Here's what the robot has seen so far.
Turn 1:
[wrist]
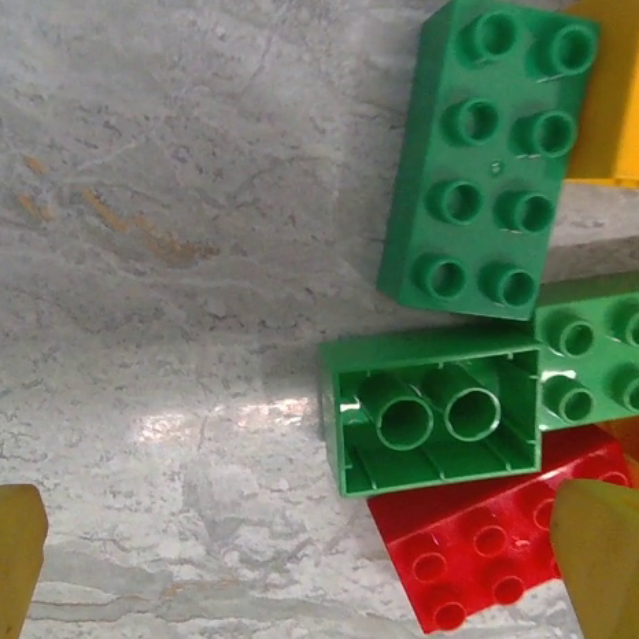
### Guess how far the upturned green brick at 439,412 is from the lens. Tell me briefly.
4.9 inches or so.

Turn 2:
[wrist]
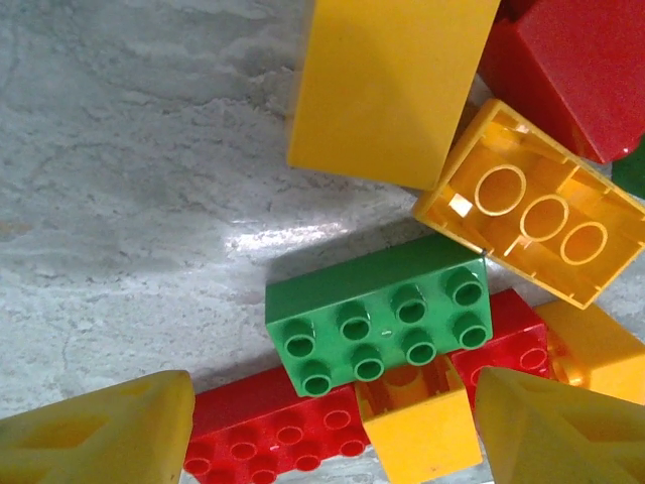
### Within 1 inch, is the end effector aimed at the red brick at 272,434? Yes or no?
No.

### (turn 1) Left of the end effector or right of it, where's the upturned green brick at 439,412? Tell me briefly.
It's right for the upturned green brick at 439,412.

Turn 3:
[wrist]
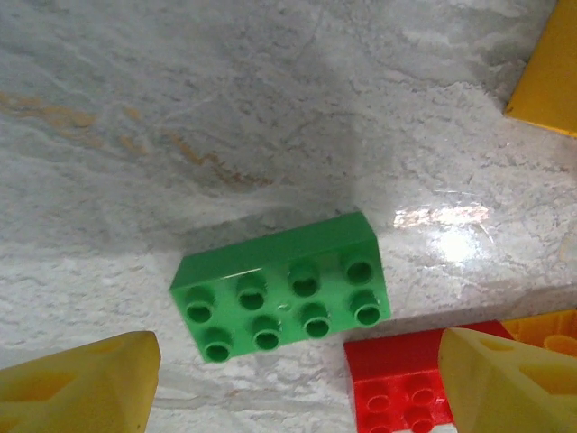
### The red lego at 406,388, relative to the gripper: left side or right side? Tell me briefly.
My answer: right.

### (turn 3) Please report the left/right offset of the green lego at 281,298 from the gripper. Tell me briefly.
Looks like 0.2 inches left.

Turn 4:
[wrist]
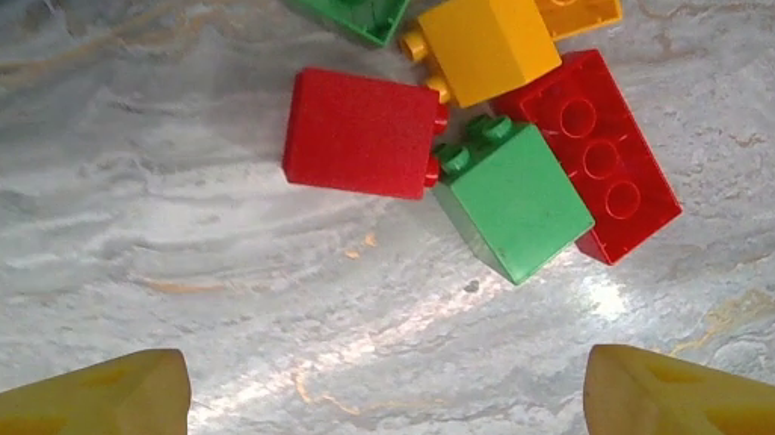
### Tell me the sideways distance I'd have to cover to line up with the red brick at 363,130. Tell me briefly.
Roughly 0.2 inches left.

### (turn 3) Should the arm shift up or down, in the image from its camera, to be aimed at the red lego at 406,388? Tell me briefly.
Shift down.

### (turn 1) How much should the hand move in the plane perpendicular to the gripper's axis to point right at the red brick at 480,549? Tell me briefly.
1.8 inches right and 1.5 inches down.

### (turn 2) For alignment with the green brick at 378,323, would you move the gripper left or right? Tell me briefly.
Confirmed: right.

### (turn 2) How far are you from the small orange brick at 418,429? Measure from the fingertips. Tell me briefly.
About 1.7 inches.

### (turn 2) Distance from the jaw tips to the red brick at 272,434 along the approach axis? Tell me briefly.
0.8 inches ahead.

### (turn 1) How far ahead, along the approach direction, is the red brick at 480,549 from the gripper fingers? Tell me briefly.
About 1.0 inches along the axis.

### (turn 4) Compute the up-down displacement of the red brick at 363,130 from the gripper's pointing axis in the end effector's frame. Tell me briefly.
A correction of 0.3 inches up.

